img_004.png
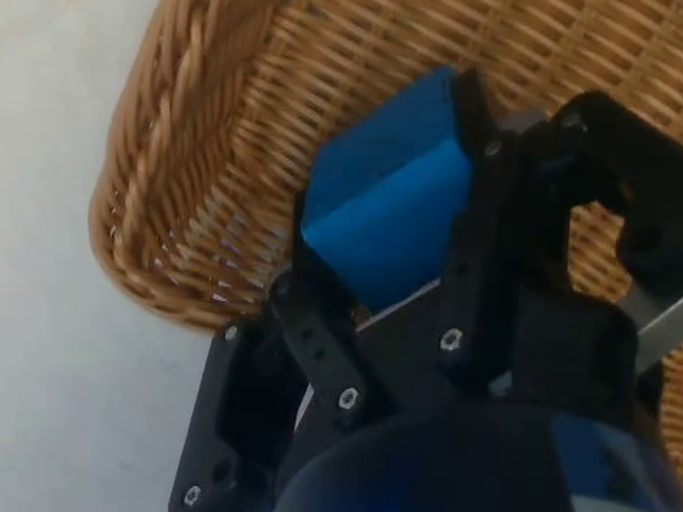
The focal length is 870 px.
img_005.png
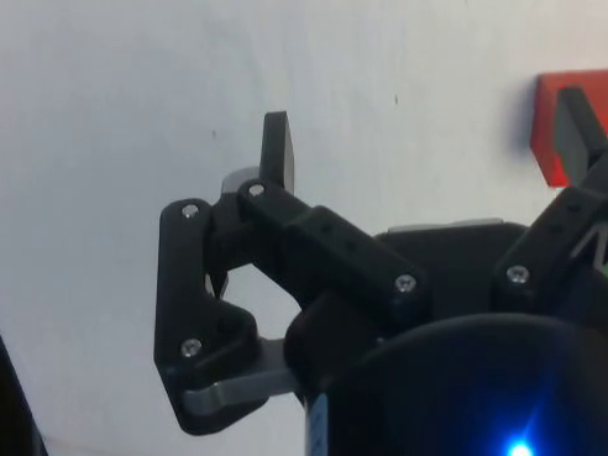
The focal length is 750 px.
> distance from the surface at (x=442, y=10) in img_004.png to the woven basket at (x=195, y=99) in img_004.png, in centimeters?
The segment joining the surface at (x=442, y=10) in img_004.png and the woven basket at (x=195, y=99) in img_004.png has a length of 8.2 cm.
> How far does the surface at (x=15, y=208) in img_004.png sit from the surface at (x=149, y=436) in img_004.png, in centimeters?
The 3D distance between the surface at (x=149, y=436) in img_004.png and the surface at (x=15, y=208) in img_004.png comes to 13.1 cm.
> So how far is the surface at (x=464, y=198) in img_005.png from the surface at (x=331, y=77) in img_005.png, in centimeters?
Measured point to point, the surface at (x=464, y=198) in img_005.png and the surface at (x=331, y=77) in img_005.png are 12.4 cm apart.
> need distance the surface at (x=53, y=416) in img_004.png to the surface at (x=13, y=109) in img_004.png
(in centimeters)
Measured point to point, the surface at (x=53, y=416) in img_004.png and the surface at (x=13, y=109) in img_004.png are 15.4 cm apart.
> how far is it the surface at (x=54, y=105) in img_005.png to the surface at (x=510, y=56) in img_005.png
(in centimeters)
The surface at (x=54, y=105) in img_005.png and the surface at (x=510, y=56) in img_005.png are 26.8 cm apart.
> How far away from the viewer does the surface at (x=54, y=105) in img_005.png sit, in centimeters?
The surface at (x=54, y=105) in img_005.png has a depth from the camera of 45.2 cm.
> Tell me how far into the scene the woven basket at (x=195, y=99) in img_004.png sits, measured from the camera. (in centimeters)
The depth of the woven basket at (x=195, y=99) in img_004.png is 25.5 cm.
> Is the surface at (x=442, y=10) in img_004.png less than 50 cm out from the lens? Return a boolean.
True
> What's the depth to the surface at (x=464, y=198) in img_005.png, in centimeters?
The surface at (x=464, y=198) in img_005.png appears at a camera distance of 49.0 cm.
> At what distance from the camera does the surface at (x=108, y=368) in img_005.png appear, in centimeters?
Judging by eye, the surface at (x=108, y=368) in img_005.png is 59.2 cm from the camera.
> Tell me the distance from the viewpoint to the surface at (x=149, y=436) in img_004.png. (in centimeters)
Judging by eye, the surface at (x=149, y=436) in img_004.png is 40.2 cm from the camera.
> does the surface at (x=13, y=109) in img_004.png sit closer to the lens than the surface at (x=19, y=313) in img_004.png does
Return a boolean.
True
